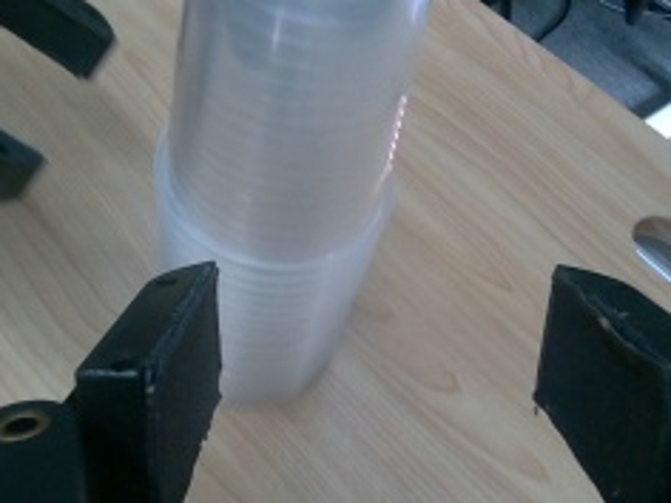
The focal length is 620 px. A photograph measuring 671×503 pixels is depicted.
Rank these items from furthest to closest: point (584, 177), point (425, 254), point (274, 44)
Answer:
point (584, 177)
point (425, 254)
point (274, 44)

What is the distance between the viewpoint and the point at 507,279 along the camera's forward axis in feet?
1.012

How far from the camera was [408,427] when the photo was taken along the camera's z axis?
25.0 cm

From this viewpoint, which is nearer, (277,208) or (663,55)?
(277,208)

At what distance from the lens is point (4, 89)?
1.041 feet

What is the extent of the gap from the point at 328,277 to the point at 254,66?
0.066 meters

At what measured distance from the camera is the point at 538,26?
162.6 centimetres

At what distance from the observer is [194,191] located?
0.543 ft

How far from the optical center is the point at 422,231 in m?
0.316

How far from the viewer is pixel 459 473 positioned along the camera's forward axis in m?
0.243

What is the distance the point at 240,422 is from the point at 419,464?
2.87 inches

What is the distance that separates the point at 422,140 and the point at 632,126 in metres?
0.151

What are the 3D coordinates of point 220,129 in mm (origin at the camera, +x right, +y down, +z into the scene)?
(-27, -29, 147)

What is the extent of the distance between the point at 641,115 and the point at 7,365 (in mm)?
1556

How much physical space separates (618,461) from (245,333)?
0.436 feet

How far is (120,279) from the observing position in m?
0.264

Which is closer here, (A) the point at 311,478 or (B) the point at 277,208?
(B) the point at 277,208

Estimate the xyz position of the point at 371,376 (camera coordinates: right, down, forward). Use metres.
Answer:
(0.015, 0.053, 0.261)

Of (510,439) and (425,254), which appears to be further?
(425,254)

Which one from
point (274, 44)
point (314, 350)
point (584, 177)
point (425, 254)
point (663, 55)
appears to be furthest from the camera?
point (663, 55)

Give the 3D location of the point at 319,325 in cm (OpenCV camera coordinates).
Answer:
(-0.5, 2.4, 20.0)

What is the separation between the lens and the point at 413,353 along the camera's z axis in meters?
0.272

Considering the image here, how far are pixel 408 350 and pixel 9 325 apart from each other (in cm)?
16.5
